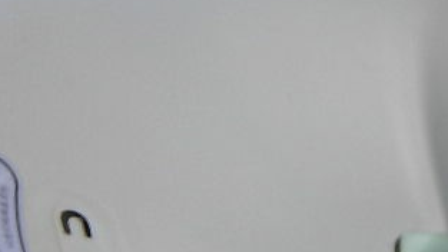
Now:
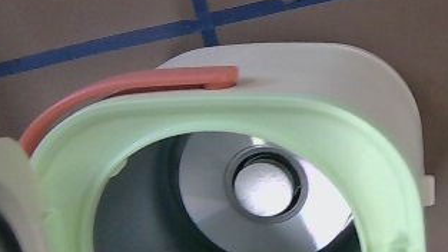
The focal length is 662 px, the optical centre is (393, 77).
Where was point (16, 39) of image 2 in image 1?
out of view
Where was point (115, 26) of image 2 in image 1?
out of view
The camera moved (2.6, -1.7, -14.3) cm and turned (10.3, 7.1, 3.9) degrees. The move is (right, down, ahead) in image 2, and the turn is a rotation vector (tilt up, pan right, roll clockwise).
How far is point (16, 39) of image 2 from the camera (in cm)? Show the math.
In image 1: out of view, so can't triangulate
Depth by eye ≈ 45.4 cm
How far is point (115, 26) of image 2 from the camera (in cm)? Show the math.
In image 1: out of view, so can't triangulate
Depth by eye ≈ 44.7 cm
